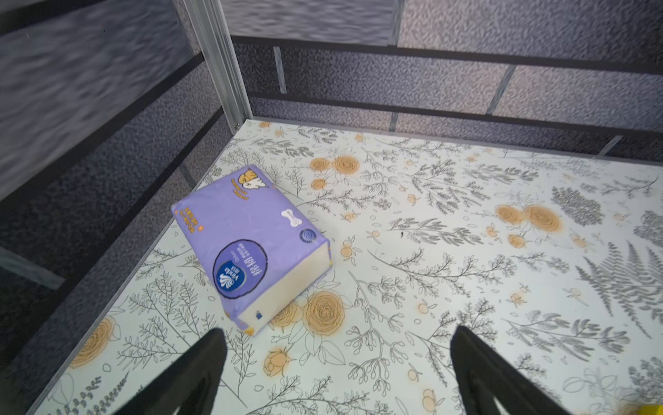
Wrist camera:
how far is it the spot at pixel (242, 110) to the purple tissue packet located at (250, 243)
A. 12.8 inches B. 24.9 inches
A
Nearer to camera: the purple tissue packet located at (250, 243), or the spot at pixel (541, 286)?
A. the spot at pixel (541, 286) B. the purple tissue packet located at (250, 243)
B
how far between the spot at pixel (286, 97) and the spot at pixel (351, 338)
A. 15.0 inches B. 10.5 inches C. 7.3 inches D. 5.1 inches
A
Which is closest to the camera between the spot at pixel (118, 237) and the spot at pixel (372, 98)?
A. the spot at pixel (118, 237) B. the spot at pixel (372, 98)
A
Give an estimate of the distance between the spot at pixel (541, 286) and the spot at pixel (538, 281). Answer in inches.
0.2 inches.
